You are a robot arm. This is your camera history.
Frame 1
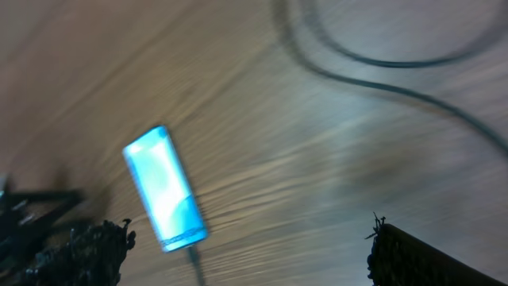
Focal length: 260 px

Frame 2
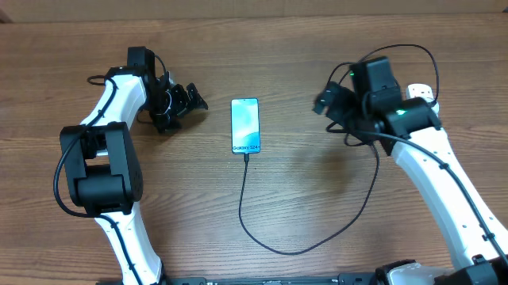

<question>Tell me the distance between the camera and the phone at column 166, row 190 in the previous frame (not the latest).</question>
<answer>about 33.5 cm</answer>
